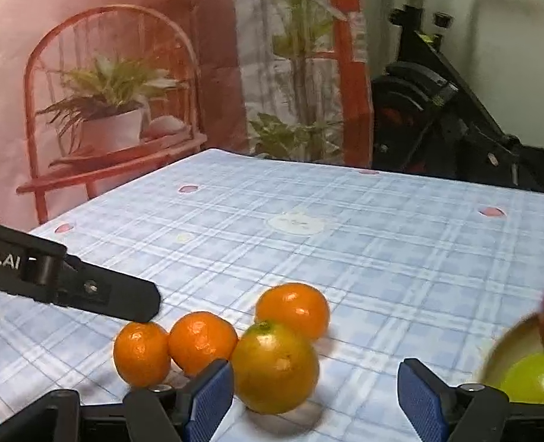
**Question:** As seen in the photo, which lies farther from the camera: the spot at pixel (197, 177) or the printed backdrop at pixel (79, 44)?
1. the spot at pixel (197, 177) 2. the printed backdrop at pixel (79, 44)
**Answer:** 2.

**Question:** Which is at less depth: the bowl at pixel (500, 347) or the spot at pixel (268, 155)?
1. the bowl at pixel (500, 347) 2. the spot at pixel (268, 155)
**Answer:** 1.

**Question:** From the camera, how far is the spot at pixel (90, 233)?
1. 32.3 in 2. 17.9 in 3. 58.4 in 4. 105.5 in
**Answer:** 2.

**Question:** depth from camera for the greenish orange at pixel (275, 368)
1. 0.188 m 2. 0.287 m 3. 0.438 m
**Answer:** 1.

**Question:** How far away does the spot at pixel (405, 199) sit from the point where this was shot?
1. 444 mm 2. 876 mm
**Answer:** 1.

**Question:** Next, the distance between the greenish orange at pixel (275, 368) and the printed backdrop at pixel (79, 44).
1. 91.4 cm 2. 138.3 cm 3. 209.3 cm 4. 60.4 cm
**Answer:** 1.

